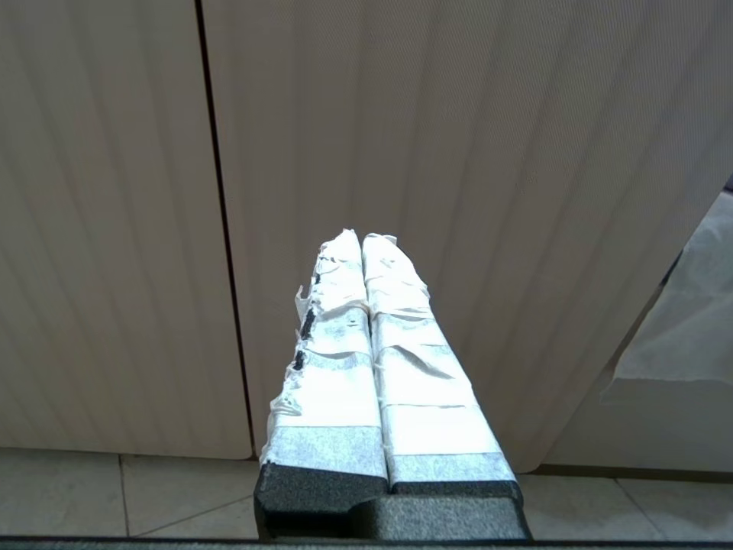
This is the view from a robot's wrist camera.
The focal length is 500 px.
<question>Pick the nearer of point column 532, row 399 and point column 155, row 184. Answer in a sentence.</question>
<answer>Weighing point column 532, row 399 against point column 155, row 184 for camera distance, the nearer is point column 155, row 184.</answer>
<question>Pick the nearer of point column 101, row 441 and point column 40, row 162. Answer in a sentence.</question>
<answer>Weighing point column 101, row 441 against point column 40, row 162 for camera distance, the nearer is point column 40, row 162.</answer>
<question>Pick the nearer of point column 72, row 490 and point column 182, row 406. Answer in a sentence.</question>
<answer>Weighing point column 72, row 490 against point column 182, row 406 for camera distance, the nearer is point column 182, row 406.</answer>
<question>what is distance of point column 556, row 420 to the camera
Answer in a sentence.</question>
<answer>Point column 556, row 420 appears at a camera distance of 667 mm.</answer>
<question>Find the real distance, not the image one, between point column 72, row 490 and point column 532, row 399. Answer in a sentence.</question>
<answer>The Euclidean distance from point column 72, row 490 to point column 532, row 399 measures 693 mm.</answer>
